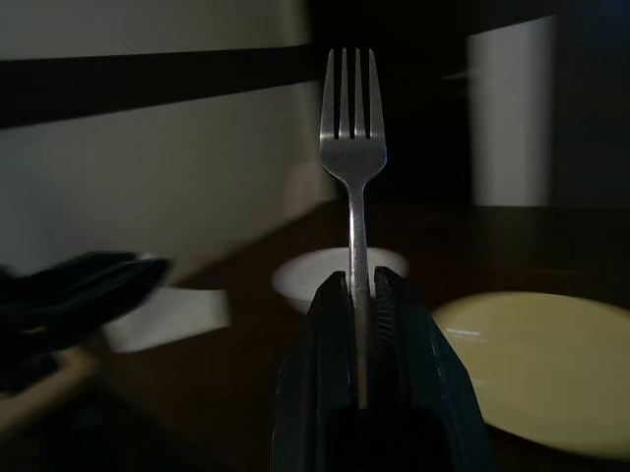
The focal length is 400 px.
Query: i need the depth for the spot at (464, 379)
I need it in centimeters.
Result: Roughly 7.1 cm.
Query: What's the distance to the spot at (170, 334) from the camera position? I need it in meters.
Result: It's about 0.496 m away.
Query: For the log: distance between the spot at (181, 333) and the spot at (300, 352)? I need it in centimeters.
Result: That's roughly 46.2 cm.
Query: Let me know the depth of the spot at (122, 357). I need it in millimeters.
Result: Its depth is about 474 mm.
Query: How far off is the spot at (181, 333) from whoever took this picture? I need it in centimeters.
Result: Depth: 49.5 cm.
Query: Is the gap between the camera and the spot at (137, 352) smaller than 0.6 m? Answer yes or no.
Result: Yes
